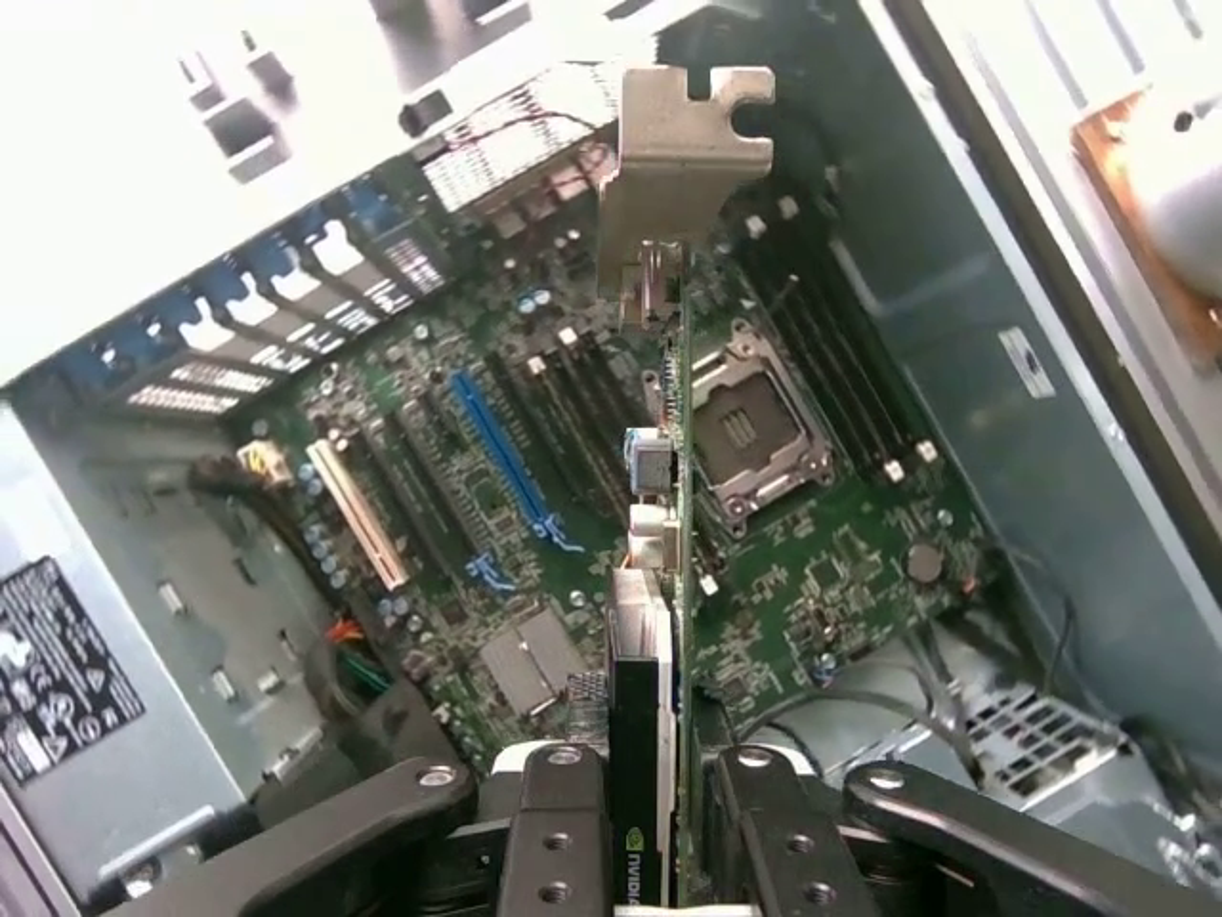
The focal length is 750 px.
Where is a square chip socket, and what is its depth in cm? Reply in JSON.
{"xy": [760, 444], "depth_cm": 40.3}
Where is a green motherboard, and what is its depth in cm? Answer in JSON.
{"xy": [478, 415], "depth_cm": 39.4}
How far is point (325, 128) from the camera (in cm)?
41.2
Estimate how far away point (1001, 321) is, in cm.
29.9
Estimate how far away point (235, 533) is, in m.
0.354
